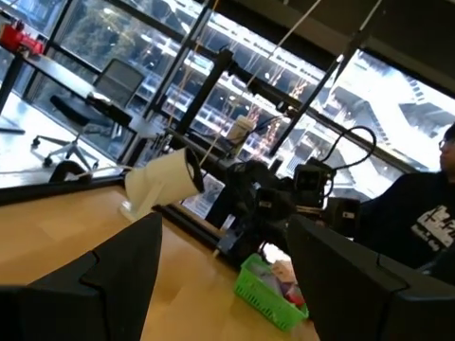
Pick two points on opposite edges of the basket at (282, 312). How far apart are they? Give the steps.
True size ≈ 14.4 cm
Edges: (241, 268), (297, 323)
Apparent size = √((297 − 241)² + (323 − 268)²) = 78 px
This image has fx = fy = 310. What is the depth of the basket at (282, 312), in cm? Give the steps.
Depth = focal length × true size ÷ apparent size = 310 × 14.4 ÷ 78 = 57.2 cm
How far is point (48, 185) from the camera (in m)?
0.567
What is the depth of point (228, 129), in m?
1.648
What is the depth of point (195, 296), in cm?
53.9
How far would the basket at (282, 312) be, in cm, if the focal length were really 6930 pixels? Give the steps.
Depth = focal length × true size ÷ apparent size = 6930 × 14.4 ÷ 78 = 1279.4 cm
